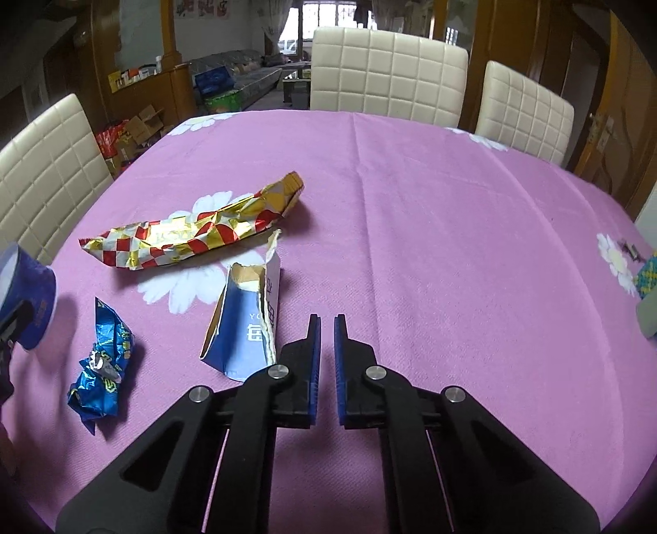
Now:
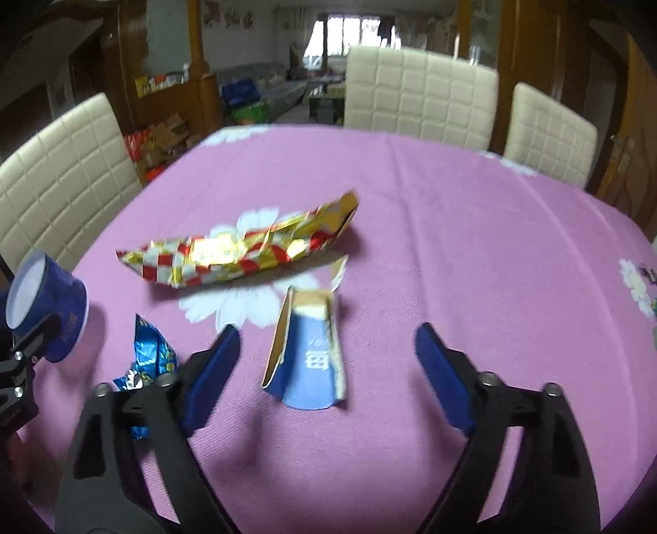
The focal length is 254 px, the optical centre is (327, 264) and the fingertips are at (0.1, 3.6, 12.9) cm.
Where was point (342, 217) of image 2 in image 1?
[286, 196]
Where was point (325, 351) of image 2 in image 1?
[262, 324]
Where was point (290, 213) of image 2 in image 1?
[242, 195]
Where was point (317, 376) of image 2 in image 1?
[255, 348]
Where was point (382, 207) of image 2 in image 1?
[336, 183]
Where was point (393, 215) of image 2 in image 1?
[346, 190]
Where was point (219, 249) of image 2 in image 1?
[173, 232]
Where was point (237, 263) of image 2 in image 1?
[187, 244]
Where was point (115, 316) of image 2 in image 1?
[84, 304]
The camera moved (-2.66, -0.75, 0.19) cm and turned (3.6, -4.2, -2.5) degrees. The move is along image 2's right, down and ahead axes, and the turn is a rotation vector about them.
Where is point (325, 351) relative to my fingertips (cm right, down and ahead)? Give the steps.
Same point in image 1: (262, 324)
Lens distortion: small
Corrected for the turn = (262, 324) rotated by (-3.6, 4.2, 2.5) degrees = (278, 337)
Shift in x = 278 - 325 = -47 px
Pixels from centre = 278 - 327 = -49 px
Depth = (focal length * move right - pixels from centre * move ahead) / shift = (254 * (-2.66) - (-49) * 0.19) / (-47) = (-675.64 - (-9.31)) / (-47) = -666.33 / (-47) = 14.2 cm
Right of the camera: about -0.1 cm
Down from the camera: about 5.1 cm
Offset = (right, down, depth) - fingertips = (-0.1, 5.1, 14.2) - (0.1, 3.6, 12.9) = (-0.2, 1.5, 1.3) cm
Between the fingers? maybe
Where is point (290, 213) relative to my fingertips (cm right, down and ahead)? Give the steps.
Same point in image 1: (242, 195)
Lens distortion: too large to triangulate
Depth: about 24.5 cm
Right of the camera = (x - centre x) * depth / focal length = (290 - 327) * 24.5 / 254 = -3.6 cm
Down from the camera = (y - centre y) * depth / focal length = (213 - 264) * 24.5 / 254 = -4.9 cm
Offset = (right, down, depth) - fingertips = (-3.6, -4.9, 24.5) - (0.1, 3.6, 12.9) = (-3.7, -8.5, 11.6) cm
Between the fingers? no
